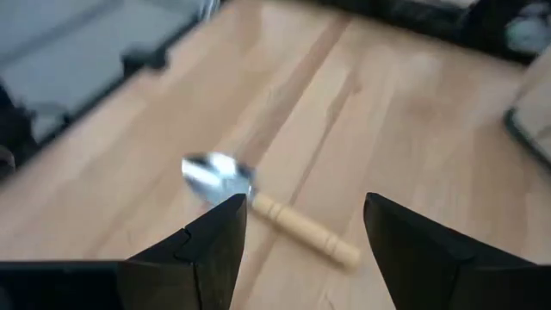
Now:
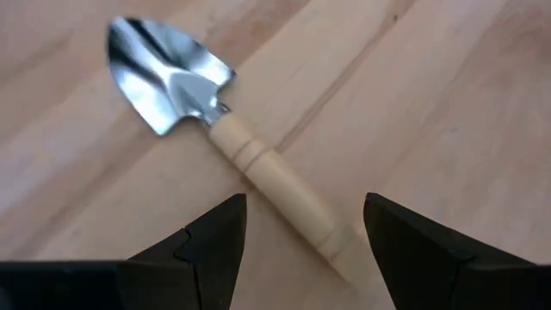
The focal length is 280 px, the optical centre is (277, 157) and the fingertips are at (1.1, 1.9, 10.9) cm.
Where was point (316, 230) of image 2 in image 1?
[320, 239]
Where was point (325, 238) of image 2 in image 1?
[326, 242]
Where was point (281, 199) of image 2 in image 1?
[297, 230]
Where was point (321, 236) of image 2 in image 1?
[323, 241]
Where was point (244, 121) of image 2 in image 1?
[267, 194]
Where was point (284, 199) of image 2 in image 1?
[299, 229]
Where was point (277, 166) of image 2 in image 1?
[291, 213]
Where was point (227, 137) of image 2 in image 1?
[261, 204]
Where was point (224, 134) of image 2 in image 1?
[259, 203]
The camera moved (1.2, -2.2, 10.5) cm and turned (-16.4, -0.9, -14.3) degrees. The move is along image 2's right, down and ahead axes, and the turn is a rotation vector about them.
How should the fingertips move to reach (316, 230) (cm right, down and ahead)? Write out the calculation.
In image 1: (320, 239)
Lens distortion: small
Without the rotation = (320, 239) rotated by (16.4, 0.9, 14.3) degrees = (312, 166)
Disparity in y = 166 - 230 = -64 px
Pixels from centre = 166 - 157 = 9 px
Depth = (focal length · move down - pixels from centre · move ahead) / disparity = (280 · (-2.2) - 9 · 10.5) / (-64) = (-616 - 94.5) / (-64) = -710.5 / (-64) = 11.1 cm
Right of the camera = (x - centre x) · depth / focal length = (316 - 277) · 11.1 / 280 = 1.5 cm
Down from the camera = (y - centre y) · depth / focal length = (230 - 157) · 11.1 / 280 = 2.9 cm
From the fingertips = (right, down, depth) - fingertips = (1.5, 2.9, 11.1) - (1.1, 1.9, 10.9) = (0.4, 1.0, 0.2) cm
Would the fingertips close on that exact spot? maybe
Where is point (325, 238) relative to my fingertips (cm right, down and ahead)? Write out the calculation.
In image 1: (326, 242)
Lens distortion: small
Without the rotation = (326, 242) rotated by (16.4, 0.9, 14.3) degrees = (316, 170)
Disparity in y = 170 - 238 = -68 px
Pixels from centre = 170 - 157 = 13 px
Depth = (focal length · move down - pixels from centre · move ahead) / disparity = (280 · (-2.2) - 13 · 10.5) / (-68) = (-616 - 136.5) / (-68) = -752.5 / (-68) = 11.1 cm
Right of the camera = (x - centre x) · depth / focal length = (325 - 277) · 11.1 / 280 = 1.9 cm
Down from the camera = (y - centre y) · depth / focal length = (238 - 157) · 11.1 / 280 = 3.2 cm
From the fingertips = (right, down, depth) - fingertips = (1.9, 3.2, 11.1) - (1.1, 1.9, 10.9) = (0.8, 1.3, 0.2) cm
Would the fingertips close on that exact spot? maybe
